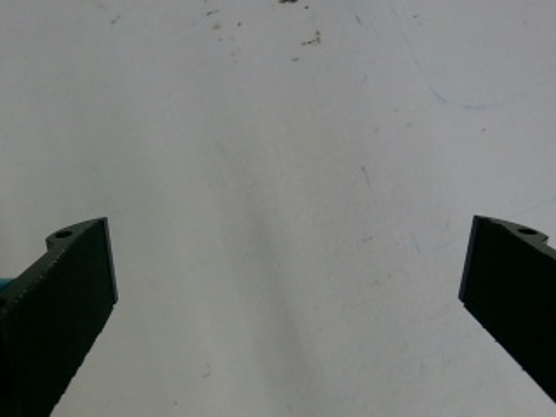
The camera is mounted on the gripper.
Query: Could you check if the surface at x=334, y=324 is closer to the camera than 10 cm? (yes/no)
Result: No
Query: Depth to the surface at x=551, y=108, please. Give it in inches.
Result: About 10 in
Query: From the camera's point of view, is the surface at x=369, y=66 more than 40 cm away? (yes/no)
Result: No
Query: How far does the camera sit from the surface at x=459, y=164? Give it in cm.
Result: About 25 cm
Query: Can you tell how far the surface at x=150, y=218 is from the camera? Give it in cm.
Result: About 23 cm
